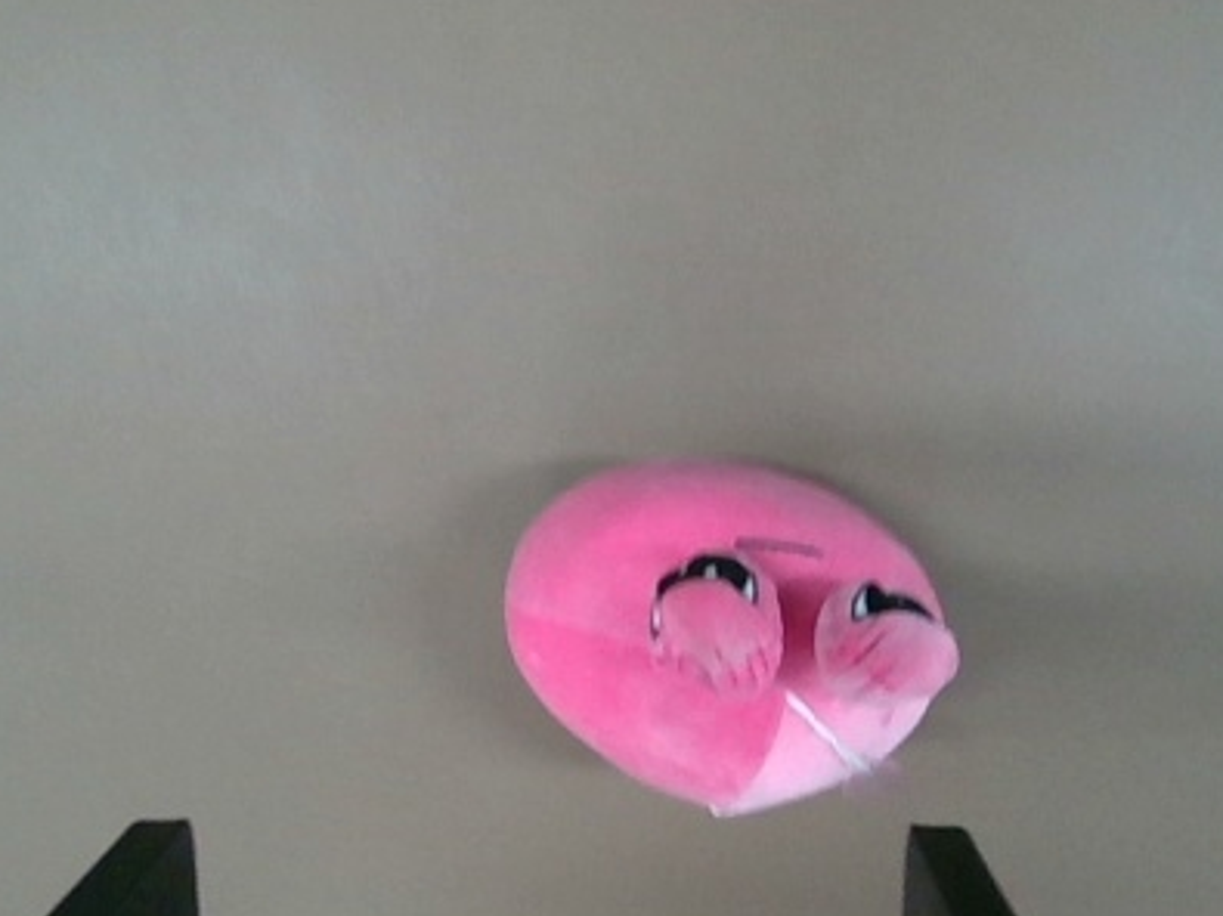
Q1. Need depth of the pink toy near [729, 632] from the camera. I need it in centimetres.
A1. 41 cm

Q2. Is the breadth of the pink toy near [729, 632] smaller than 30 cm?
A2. Yes

